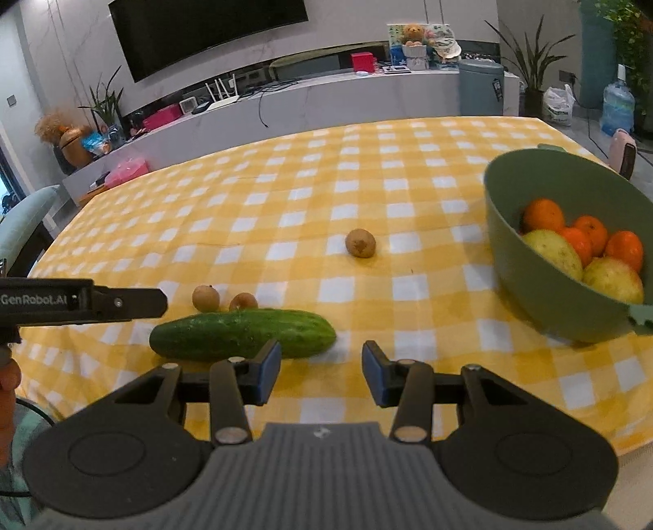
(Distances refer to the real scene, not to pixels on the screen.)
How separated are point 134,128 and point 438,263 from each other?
8.148 ft

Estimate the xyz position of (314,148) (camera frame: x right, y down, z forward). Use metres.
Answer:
(-0.016, -0.217, 0.493)

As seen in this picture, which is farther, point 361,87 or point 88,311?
point 361,87

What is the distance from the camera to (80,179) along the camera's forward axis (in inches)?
72.17

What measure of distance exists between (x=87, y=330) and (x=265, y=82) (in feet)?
6.122

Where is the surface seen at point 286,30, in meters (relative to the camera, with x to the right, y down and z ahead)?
(-0.221, -1.464, 1.386)

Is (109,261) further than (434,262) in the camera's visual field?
Yes

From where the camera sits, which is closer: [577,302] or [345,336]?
[577,302]

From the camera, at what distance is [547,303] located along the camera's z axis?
16.1 cm

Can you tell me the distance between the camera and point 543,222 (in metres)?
0.225

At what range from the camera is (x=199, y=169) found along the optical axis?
1.799 ft

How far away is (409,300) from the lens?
0.240 m

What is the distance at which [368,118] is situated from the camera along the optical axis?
1.569m

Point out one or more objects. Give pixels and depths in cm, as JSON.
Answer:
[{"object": "bowl", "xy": [526, 261], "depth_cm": 15.9}, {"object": "cucumber", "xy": [242, 333], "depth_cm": 21.0}]

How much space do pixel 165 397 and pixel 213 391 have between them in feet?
0.048

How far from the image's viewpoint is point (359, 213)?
0.335m

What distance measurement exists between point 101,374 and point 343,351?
246mm

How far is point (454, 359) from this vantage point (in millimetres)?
195
